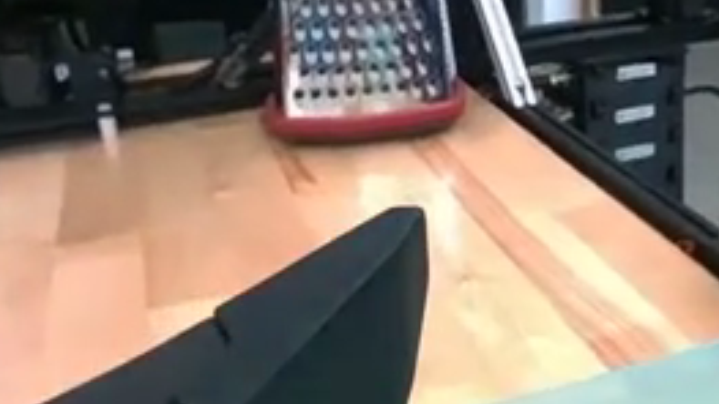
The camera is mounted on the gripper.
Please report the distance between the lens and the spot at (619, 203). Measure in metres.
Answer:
It's roughly 0.551 metres from the lens.
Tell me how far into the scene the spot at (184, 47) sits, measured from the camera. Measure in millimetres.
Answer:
The camera is 1090 millimetres from the spot at (184, 47).
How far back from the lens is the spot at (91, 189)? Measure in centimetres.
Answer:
Somewhere near 66.0 centimetres.
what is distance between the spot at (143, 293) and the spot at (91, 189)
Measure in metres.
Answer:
I get 0.167 metres.
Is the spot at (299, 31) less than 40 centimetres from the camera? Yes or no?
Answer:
No
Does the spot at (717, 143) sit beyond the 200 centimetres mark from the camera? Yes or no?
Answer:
Yes
